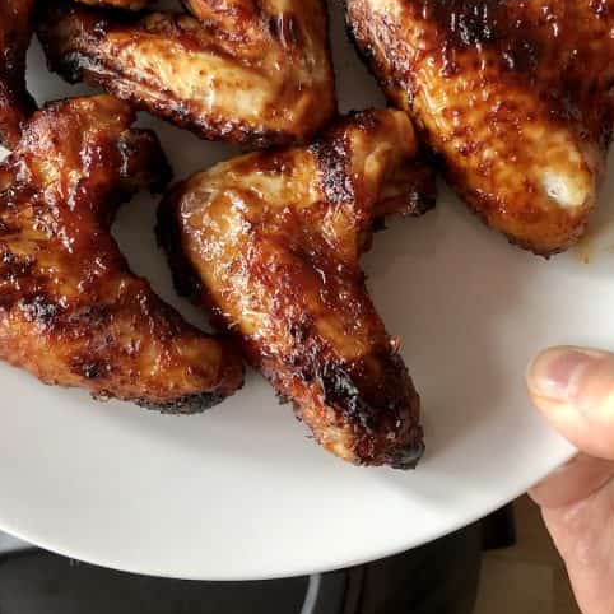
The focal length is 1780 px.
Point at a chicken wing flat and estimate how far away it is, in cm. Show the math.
Location: (310, 275)
Opposite edges: (278, 152), (359, 463)
Size in the image = √((359 - 278)² + (463 - 152)²) = 321 px
True size ≈ 8.5 cm
Distance from the camera = focal length × true size / size in the image = 1780 × 8.5 / 321 = 47.1 cm
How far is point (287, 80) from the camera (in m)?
0.475
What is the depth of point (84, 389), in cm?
48.8
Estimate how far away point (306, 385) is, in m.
0.468
